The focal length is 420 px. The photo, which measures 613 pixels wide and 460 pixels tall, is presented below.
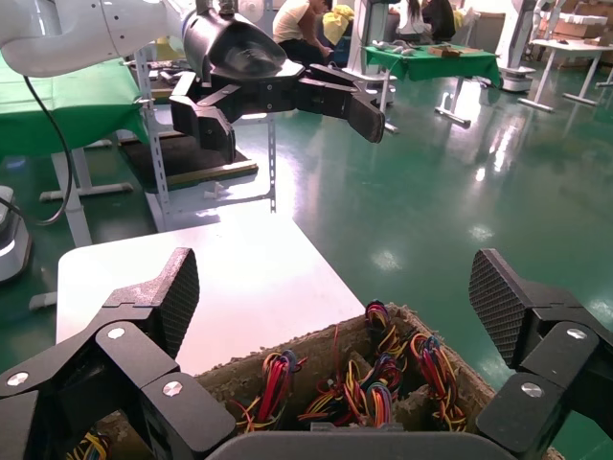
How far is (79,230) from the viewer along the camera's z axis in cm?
175.1

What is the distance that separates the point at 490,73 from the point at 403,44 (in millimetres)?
801

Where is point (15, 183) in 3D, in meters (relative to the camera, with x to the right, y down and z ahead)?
(-2.037, -0.326, 2.906)

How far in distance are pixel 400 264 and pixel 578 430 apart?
986 millimetres

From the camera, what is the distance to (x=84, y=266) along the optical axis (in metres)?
0.965

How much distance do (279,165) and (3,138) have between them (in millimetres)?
1936

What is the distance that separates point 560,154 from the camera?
3.437 metres

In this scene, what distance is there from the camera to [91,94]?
146.1 cm

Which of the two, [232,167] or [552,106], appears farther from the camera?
[552,106]

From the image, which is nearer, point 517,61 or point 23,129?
point 23,129

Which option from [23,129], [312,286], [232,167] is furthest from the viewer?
[232,167]

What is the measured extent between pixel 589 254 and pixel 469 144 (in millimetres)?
1529

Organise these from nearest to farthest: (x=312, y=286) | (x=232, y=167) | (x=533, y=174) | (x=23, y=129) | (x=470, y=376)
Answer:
(x=470, y=376) < (x=312, y=286) < (x=23, y=129) < (x=232, y=167) < (x=533, y=174)

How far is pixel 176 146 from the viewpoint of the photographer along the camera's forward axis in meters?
2.249

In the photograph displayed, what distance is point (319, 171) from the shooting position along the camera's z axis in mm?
2998

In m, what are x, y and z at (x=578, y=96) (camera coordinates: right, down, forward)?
(3.265, -1.606, 4.995)

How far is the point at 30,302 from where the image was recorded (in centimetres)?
188.7

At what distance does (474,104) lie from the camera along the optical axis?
443.3 cm

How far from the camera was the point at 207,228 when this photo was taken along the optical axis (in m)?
1.114

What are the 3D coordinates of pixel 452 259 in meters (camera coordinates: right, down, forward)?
(0.747, 0.150, 2.133)

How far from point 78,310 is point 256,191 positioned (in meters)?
1.251

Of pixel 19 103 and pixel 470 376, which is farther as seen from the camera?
pixel 19 103

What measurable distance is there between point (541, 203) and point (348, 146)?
146.5cm
